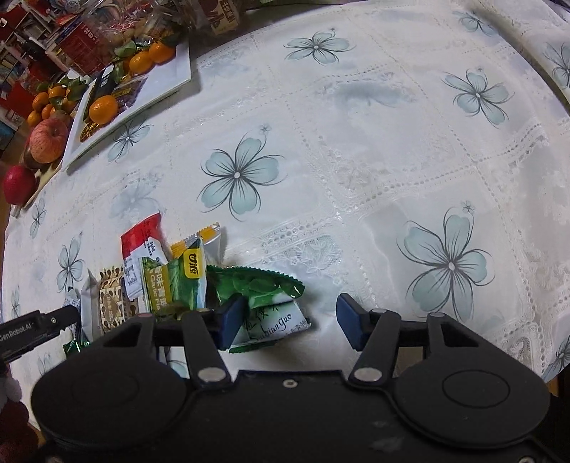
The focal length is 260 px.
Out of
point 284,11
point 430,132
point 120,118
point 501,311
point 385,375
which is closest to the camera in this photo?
point 385,375

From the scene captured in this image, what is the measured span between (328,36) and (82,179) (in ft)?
1.221

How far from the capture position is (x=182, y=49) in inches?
11.29

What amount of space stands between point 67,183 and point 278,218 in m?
0.346

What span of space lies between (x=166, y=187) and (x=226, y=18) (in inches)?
9.69

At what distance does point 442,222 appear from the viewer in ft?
0.549

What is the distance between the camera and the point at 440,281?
6.10 inches

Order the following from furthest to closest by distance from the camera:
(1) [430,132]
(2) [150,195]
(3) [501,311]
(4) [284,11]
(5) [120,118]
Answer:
(4) [284,11]
(5) [120,118]
(2) [150,195]
(1) [430,132]
(3) [501,311]

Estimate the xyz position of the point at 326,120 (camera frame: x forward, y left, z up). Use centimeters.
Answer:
(21.6, -3.0, 9.8)

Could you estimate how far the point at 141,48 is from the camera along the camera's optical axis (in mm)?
300

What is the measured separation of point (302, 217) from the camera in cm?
19.6

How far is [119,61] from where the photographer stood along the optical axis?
0.990 ft

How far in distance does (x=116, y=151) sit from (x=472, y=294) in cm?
39.8

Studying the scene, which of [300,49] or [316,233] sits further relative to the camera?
[300,49]

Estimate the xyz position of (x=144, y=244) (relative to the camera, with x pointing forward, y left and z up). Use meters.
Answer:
(0.199, 0.124, -0.010)

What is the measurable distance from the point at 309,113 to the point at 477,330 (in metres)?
0.224

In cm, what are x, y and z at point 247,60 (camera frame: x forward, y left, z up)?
(26.5, 5.2, 20.5)

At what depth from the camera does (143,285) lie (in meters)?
0.168

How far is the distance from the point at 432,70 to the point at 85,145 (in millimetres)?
444

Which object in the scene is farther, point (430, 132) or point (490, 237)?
point (430, 132)

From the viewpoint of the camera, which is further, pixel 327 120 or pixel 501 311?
pixel 327 120

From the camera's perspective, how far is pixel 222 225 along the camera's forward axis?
209mm

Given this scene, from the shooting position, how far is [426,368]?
0.054m
